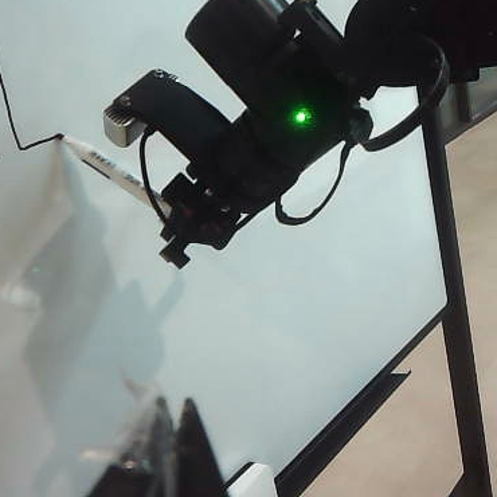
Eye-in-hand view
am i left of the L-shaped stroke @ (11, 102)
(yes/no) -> no
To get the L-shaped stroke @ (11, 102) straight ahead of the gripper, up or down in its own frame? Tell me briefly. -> You'd move down.
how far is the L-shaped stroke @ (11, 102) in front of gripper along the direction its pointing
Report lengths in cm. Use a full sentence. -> Moving straight along its axis, the tool tip reaches the level of the L-shaped stroke @ (11, 102) after 38.1 centimetres.
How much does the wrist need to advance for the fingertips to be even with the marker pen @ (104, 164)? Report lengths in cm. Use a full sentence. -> The forward distance from the fingertips along the tool axis to the marker pen @ (104, 164) is 40.2 centimetres.
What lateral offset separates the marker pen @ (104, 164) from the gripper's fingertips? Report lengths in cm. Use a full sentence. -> Lining my fingers up with the marker pen @ (104, 164) takes a sideways move of 10.4 centimetres left.
